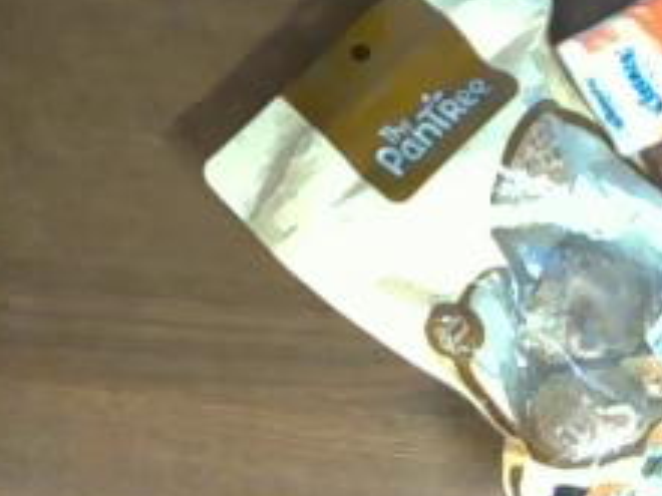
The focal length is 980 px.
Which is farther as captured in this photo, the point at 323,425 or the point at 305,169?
the point at 323,425

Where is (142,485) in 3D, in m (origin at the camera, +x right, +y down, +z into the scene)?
(-0.075, 0.093, 0.393)

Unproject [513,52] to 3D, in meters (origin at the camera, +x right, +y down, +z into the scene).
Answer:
(0.070, -0.075, 0.373)

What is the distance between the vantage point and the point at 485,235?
372mm

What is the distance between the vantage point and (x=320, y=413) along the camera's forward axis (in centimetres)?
39.8

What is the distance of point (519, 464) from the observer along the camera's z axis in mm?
373

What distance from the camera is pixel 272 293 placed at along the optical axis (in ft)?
1.30

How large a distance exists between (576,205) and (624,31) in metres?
0.07

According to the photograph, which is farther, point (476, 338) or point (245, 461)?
point (245, 461)

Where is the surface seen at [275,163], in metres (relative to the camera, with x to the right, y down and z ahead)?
(-0.022, -0.033, 0.378)

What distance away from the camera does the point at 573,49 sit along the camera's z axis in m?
0.38

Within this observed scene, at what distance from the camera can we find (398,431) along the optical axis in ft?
1.31

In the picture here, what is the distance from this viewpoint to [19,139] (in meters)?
0.39

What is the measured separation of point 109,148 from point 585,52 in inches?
7.58

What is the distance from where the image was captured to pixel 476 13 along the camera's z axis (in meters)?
0.38

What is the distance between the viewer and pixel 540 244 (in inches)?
14.79

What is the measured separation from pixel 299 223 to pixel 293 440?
9.0 cm

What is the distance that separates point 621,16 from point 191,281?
0.20m

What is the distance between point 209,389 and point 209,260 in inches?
2.03

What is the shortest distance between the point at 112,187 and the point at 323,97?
0.309 ft
